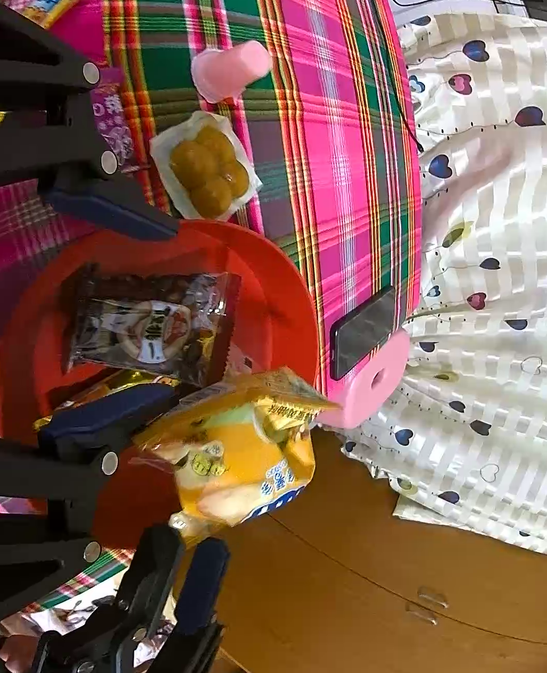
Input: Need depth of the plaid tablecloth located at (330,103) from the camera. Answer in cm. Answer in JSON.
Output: {"estimate_cm": 25.1}
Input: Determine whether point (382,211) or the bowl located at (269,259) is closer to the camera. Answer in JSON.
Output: {"estimate": "bowl located at (269,259)"}
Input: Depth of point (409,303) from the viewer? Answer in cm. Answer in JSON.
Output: {"estimate_cm": 54.3}
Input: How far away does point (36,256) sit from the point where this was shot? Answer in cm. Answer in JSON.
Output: {"estimate_cm": 12.8}
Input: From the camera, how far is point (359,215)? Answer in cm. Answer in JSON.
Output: {"estimate_cm": 33.9}
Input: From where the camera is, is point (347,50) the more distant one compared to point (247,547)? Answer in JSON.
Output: {"estimate": false}
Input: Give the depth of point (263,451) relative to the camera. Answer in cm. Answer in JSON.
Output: {"estimate_cm": 11.7}
